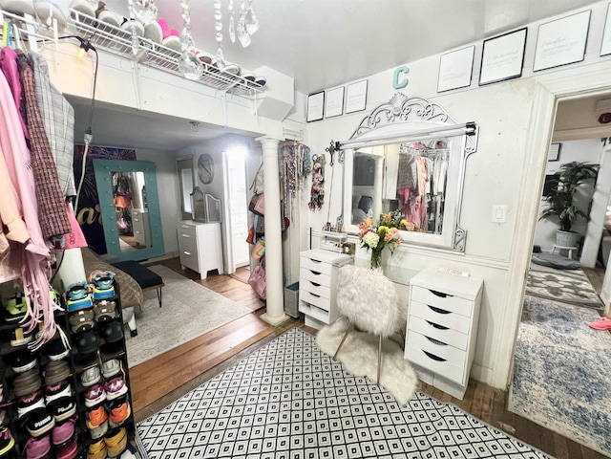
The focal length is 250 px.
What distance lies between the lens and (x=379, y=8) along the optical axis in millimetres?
1354

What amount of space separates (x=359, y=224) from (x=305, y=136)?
111cm

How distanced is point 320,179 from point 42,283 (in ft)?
7.04

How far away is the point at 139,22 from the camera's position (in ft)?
3.77

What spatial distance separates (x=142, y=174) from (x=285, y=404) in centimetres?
431

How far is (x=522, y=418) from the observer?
156 centimetres

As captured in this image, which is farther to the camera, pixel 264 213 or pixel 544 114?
pixel 264 213

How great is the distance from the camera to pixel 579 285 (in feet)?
11.9

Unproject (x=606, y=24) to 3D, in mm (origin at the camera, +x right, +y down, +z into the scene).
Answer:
(1548, -1052, 1285)

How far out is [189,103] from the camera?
171 cm

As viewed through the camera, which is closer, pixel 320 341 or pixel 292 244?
pixel 320 341

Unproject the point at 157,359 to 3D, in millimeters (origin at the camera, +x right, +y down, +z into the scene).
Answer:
(-1233, 1074, 2076)

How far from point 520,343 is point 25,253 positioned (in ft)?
11.3

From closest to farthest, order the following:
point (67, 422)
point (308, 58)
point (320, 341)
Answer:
point (67, 422) → point (308, 58) → point (320, 341)

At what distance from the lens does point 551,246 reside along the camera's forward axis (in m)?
5.15

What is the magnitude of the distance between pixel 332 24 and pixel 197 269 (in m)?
3.52

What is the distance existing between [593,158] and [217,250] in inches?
270

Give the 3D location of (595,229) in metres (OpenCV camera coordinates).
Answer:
(5.08, 0.01, 4.38)

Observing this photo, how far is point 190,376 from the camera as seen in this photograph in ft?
6.23

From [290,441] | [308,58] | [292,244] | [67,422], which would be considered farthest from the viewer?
[292,244]

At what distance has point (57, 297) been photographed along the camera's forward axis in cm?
118

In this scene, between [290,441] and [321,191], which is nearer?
[290,441]

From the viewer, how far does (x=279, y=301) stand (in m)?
2.64
